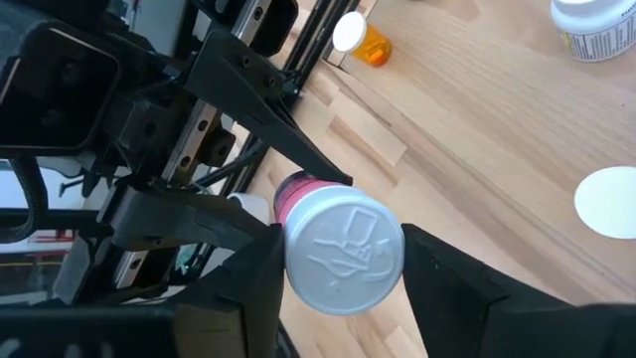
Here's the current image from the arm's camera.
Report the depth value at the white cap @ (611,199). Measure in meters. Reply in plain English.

Around 0.201 metres.

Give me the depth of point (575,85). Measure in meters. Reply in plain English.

That's 0.271 metres.

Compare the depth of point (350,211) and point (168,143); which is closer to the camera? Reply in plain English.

Point (350,211) is the nearer one.

